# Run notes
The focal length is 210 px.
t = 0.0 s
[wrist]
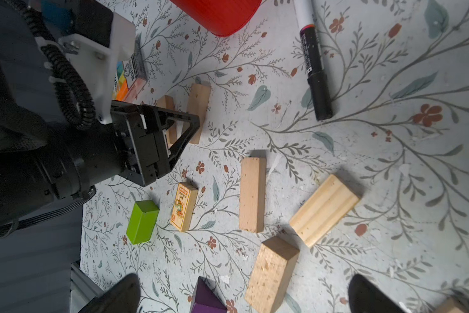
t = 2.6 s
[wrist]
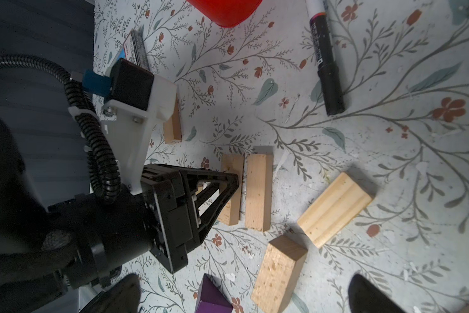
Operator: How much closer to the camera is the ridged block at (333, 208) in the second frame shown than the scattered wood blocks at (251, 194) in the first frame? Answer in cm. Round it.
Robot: 5 centimeters
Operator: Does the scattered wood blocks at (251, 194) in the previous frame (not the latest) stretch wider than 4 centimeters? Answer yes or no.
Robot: no
